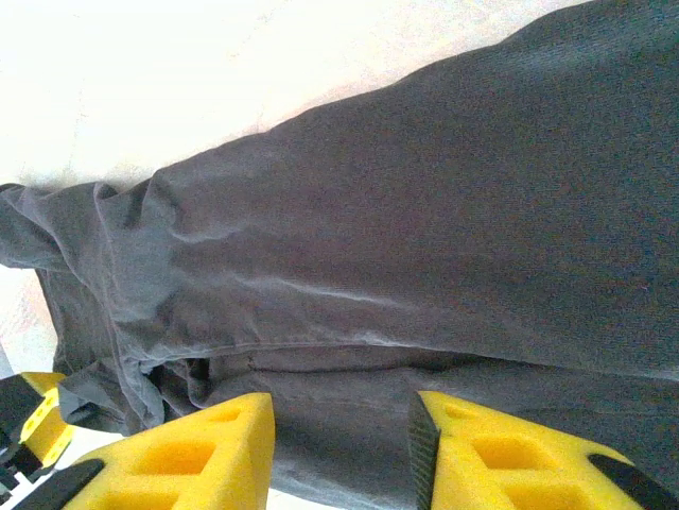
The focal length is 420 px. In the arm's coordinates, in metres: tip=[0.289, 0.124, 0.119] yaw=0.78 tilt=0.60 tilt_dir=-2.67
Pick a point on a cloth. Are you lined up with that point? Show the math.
Cloth: pixel (456, 228)
Spot straight below the gripper: (478, 275)
Error right in the image ≈ -0.011 m
Error up in the image ≈ 0.020 m
Image right, in the arm's axes = (cos(yaw), sin(yaw)) = (cos(0.78), sin(0.78)) = (0.711, 0.703)
Image up, in the arm's axes = (-sin(yaw), cos(yaw)) = (-0.703, 0.711)
Move = error right × image right + error up × image up = -0.011 × (0.711, 0.703) + 0.020 × (-0.703, 0.711) = (-0.022, 0.006) m
New position = tip + move = (0.289, 0.124) + (-0.022, 0.006) = (0.267, 0.130) m
Distance to move = √((-0.022)² + 0.006²) = 0.023 m
Lined up (within 0.02 m)? 0.023 ≥ 0.02, so no
